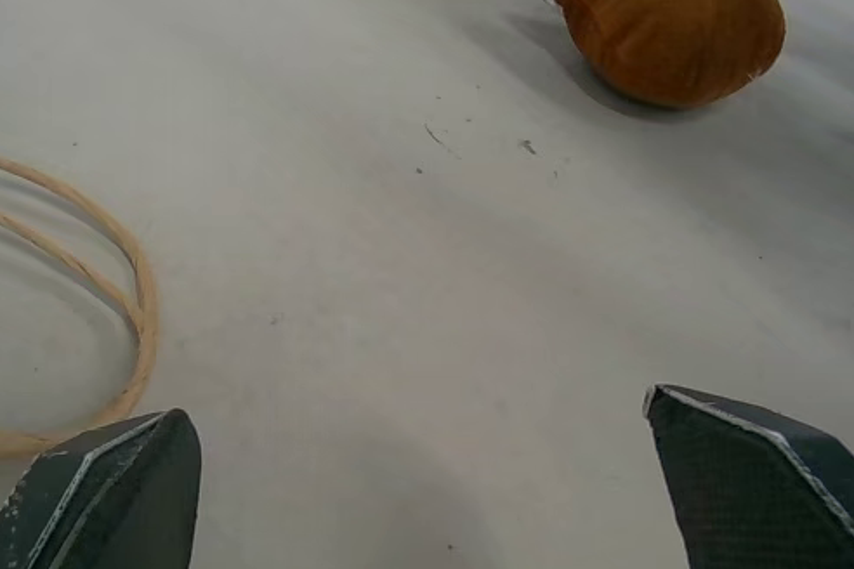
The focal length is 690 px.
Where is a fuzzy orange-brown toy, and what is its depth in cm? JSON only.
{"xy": [676, 35], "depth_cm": 24.8}
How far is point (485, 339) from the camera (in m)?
0.175
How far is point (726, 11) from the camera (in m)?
0.247
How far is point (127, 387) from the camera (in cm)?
14.0
